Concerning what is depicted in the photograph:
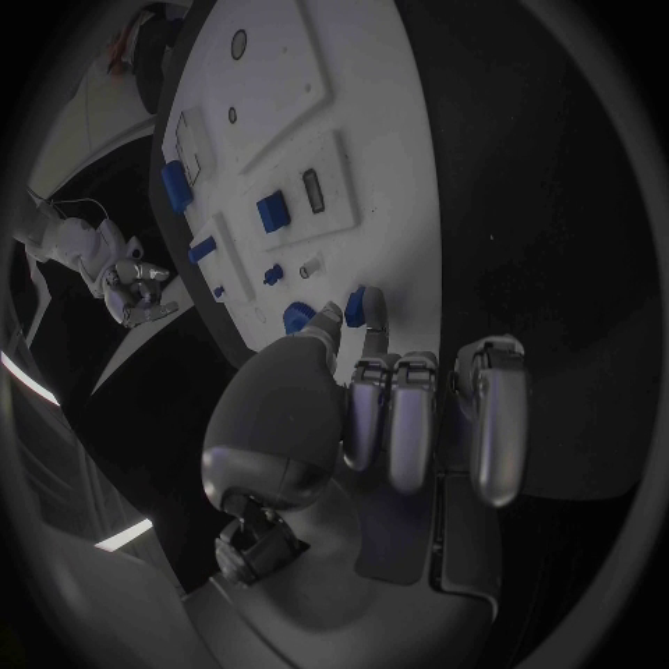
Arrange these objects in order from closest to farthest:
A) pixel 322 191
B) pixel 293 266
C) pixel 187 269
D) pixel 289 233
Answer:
pixel 322 191
pixel 289 233
pixel 293 266
pixel 187 269

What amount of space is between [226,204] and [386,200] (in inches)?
7.52

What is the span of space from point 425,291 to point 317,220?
0.285ft

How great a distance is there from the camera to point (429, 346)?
0.464 ft

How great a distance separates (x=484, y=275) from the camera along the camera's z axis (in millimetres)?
96

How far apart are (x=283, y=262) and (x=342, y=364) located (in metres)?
0.114

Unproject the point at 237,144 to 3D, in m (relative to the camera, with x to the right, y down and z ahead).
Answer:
(-0.087, -0.134, 0.119)

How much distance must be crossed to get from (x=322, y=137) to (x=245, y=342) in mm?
386

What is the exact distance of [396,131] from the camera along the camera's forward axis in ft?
0.252

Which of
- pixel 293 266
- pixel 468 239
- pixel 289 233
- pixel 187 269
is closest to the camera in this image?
pixel 468 239

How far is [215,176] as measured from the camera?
165mm

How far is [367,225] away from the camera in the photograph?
11.8 cm

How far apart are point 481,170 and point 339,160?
0.081 metres

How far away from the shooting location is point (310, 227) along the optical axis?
13.5 cm

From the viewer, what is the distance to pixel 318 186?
0.111 m

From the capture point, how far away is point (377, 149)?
0.288 ft

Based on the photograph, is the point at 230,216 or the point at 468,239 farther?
the point at 230,216

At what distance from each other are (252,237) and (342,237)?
11.7cm

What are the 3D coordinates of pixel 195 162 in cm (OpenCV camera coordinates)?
(-15.8, -15.4, 14.1)

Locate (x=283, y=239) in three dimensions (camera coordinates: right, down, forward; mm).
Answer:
(-48, -69, 156)

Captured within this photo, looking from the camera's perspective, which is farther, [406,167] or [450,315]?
[450,315]

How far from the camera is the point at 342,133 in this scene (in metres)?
0.091

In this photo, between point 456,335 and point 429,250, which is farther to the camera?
point 456,335
